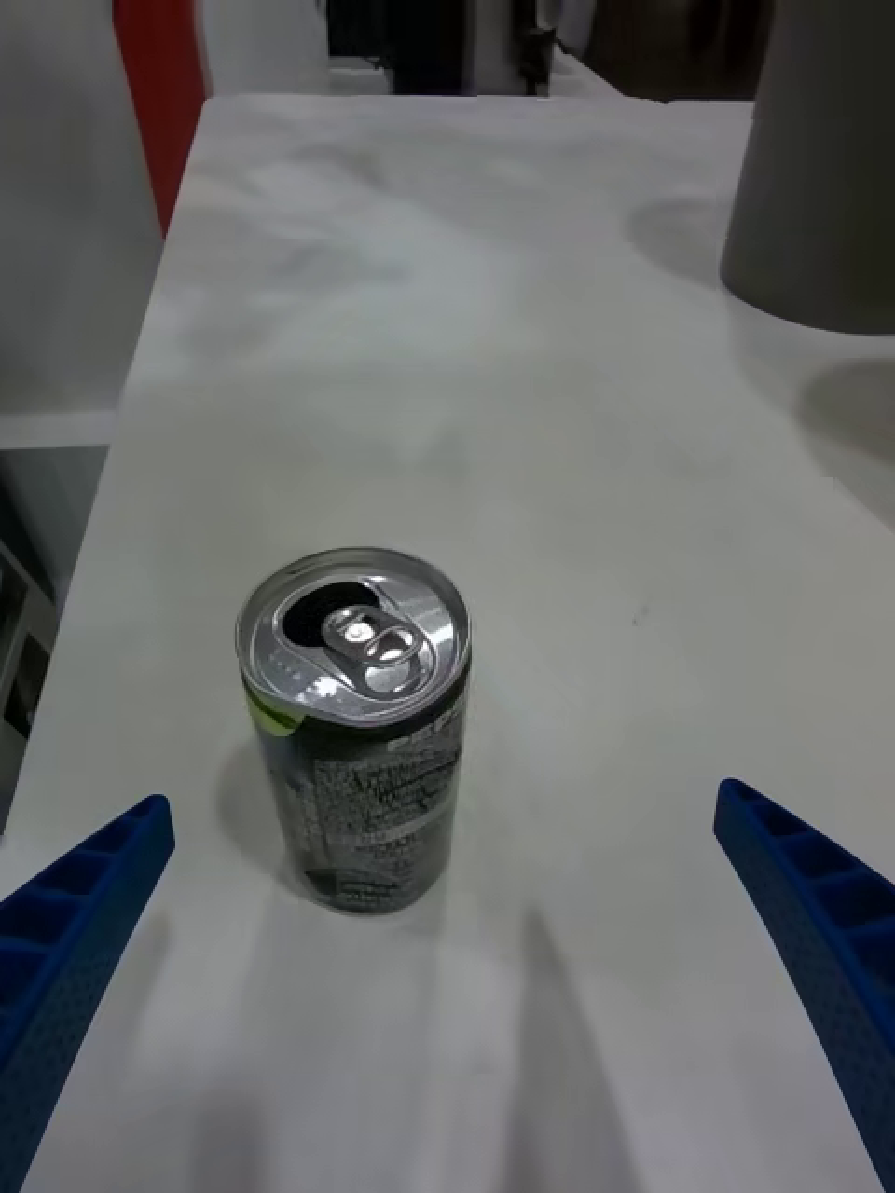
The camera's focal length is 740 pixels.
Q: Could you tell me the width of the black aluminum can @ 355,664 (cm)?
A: 4.7 cm
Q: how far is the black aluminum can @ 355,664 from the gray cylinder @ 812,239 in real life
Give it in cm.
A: 48.8 cm
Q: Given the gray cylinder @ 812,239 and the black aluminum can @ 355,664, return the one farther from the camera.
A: The gray cylinder
